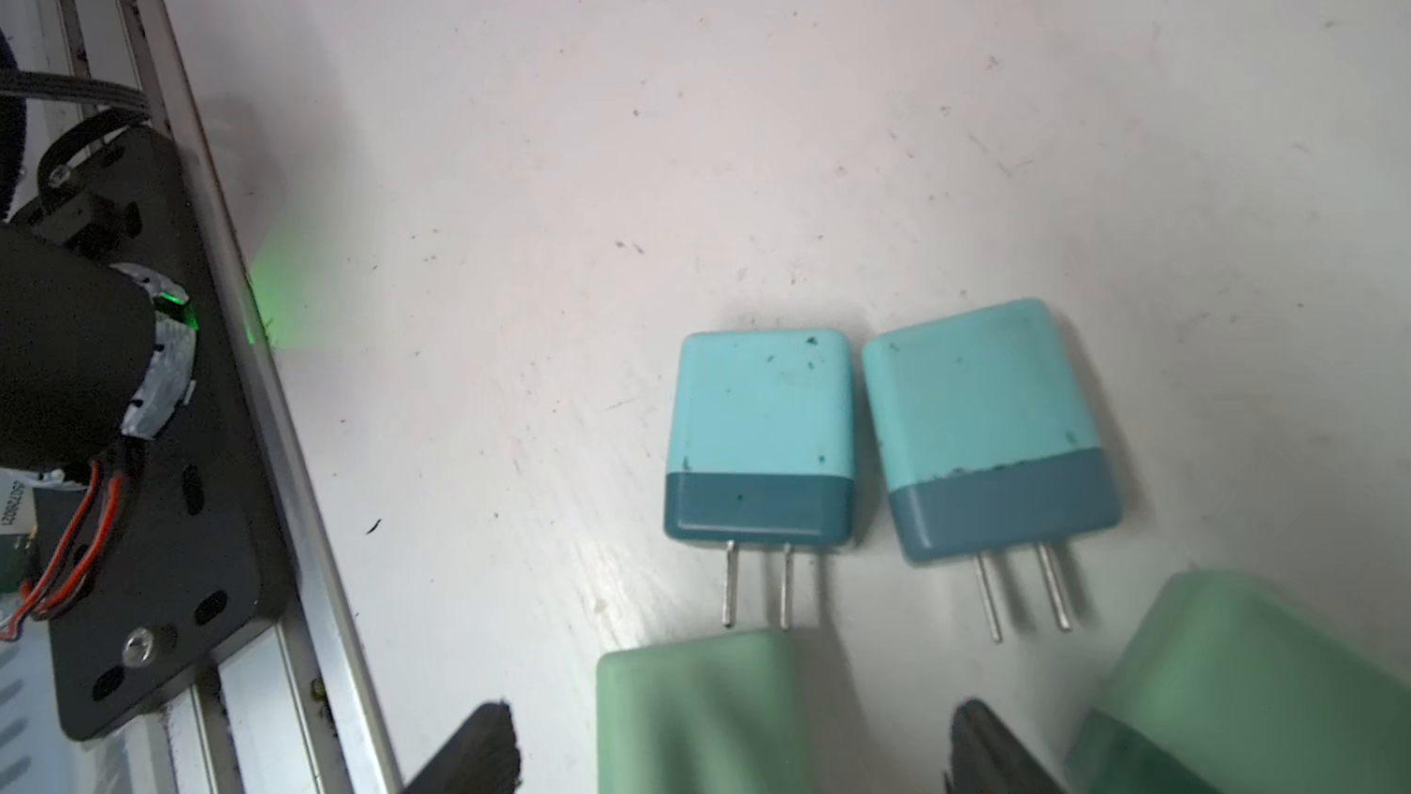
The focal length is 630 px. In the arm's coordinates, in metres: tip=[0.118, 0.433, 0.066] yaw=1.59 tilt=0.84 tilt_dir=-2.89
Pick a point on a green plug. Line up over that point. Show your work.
Green plug: pixel (704, 755)
Where the gripper would land: (765, 705)
Offset right in the picture ≈ -0.012 m
Offset up in the picture ≈ -0.008 m
Picture right, in the arm's axes = (cos(yaw), sin(yaw)) = (cos(1.59), sin(1.59)) = (-0.019, 1.000)
Picture up, in the arm's axes = (-sin(yaw), cos(yaw)) = (-1.000, -0.019)
Move = offset right × picture right + offset up × picture up = -0.012 × (-0.019, 1.000) + (-0.008) × (-1.000, -0.019) = (0.008, -0.012) m
Target = tip + move = (0.118, 0.433) + (0.008, -0.012) = (0.126, 0.421) m
Length of the move = √(0.008² + (-0.012)²) = 0.014 m
Already lined up (within 0.02 m)? 0.014 < 0.02, so yes
